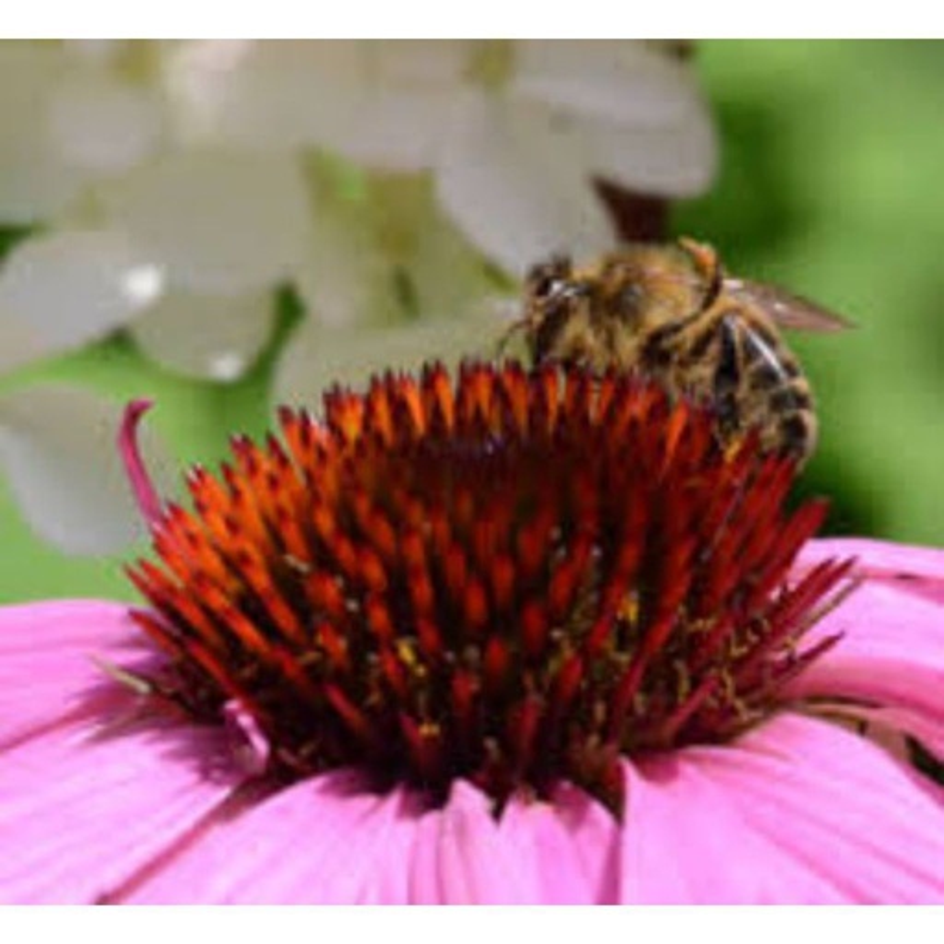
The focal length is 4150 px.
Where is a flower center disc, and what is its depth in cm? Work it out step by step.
Location: (485, 585)
Edge pixels: (148, 596), (845, 568)
Size in the image = sqrt((845 - 148)^2 + (596 - 568)^2) = 698 px
Actual size: about 3.1 cm
Distance = focal length * actual size / size in the image = 4150 * 3.1 / 698 = 18.4 cm
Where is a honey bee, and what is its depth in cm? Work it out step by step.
Location: (681, 334)
Edge pixels: (530, 275), (810, 389)
Size in the image = sqrt((810 - 530)^2 + (389 - 275)^2) = 302 px
Actual size: about 1.5 cm
Distance = focal length * actual size / size in the image = 4150 * 1.5 / 302 = 20.6 cm
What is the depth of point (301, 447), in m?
0.193
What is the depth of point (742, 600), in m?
0.187
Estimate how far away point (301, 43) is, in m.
0.237
